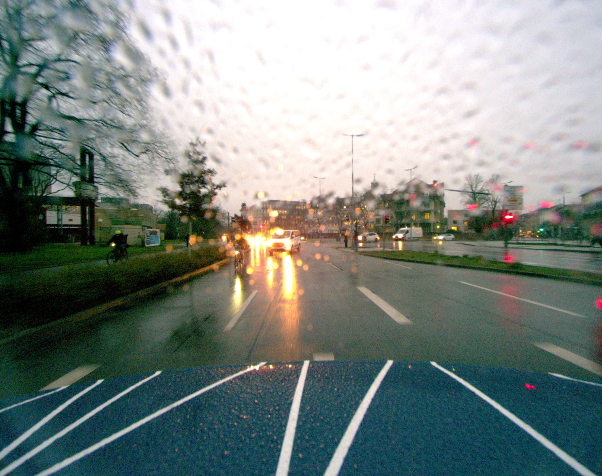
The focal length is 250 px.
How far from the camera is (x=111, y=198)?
19.9 m

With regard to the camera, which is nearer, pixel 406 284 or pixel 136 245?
pixel 406 284

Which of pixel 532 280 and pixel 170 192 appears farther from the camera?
pixel 170 192

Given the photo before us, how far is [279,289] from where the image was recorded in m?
7.66

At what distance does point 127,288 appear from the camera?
6.87m

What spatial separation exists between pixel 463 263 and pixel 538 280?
461cm

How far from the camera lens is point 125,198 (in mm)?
16289

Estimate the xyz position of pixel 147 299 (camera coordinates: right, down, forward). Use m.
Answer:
(-4.32, 1.73, 7.12)

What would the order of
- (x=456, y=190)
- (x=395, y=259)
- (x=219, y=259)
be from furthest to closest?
(x=456, y=190) → (x=219, y=259) → (x=395, y=259)

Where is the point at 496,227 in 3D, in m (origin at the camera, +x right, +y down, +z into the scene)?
(62.19, -3.29, 76.50)

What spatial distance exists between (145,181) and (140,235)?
8.98 meters

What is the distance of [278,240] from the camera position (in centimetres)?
2040

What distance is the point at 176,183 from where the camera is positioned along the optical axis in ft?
38.7

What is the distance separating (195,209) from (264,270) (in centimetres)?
458

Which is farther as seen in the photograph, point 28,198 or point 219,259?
point 28,198

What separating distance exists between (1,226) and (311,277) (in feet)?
81.8

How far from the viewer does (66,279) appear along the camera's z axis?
5.97 m

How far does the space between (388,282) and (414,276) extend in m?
1.58

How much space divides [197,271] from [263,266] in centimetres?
340

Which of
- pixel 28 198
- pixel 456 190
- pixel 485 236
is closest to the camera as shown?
pixel 28 198

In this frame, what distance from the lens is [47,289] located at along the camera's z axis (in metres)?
5.22

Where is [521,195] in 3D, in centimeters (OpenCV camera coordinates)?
(2166, -415, 2356)

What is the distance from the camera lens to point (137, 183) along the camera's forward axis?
59.1 feet
